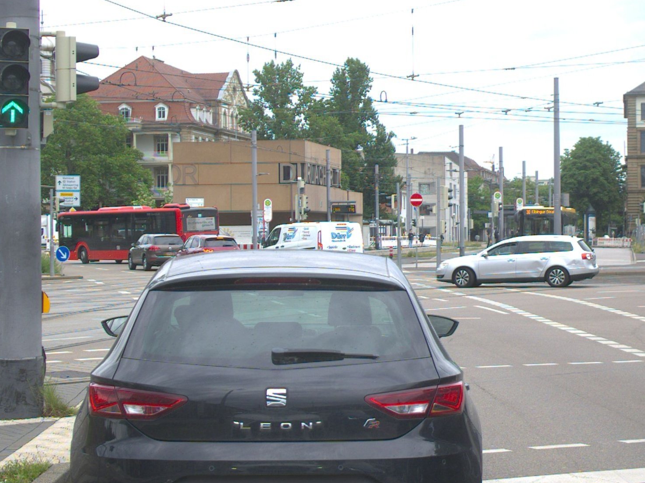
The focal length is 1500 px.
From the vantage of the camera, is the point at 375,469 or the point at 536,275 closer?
the point at 375,469

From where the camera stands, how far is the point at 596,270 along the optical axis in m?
42.8

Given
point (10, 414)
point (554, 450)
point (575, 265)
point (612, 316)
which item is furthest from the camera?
point (575, 265)

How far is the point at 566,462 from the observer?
10.3 meters

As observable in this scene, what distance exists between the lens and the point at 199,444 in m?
5.70

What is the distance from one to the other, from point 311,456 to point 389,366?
18.3 inches

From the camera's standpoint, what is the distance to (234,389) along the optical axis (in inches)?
224

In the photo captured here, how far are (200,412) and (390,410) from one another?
2.35 ft

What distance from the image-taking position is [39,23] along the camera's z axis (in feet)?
40.6

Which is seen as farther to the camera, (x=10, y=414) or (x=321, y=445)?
(x=10, y=414)

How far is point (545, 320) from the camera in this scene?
87.7 ft

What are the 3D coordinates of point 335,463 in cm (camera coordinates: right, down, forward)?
(5, 84, 573)

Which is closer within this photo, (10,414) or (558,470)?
(558,470)

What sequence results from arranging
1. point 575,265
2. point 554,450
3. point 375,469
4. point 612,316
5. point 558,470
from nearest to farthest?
point 375,469, point 558,470, point 554,450, point 612,316, point 575,265

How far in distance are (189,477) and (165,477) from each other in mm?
89

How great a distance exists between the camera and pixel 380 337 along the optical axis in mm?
5828

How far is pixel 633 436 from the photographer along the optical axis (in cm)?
1171

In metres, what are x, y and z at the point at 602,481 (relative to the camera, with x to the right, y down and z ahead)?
(1.78, 1.51, 9.50)

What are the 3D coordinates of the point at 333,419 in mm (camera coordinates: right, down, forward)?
(43, 664, 5648)

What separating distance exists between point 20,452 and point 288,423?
5.31m

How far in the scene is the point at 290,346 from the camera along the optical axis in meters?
5.70

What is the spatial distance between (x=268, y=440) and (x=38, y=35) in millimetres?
7156

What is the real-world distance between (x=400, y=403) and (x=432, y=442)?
23cm
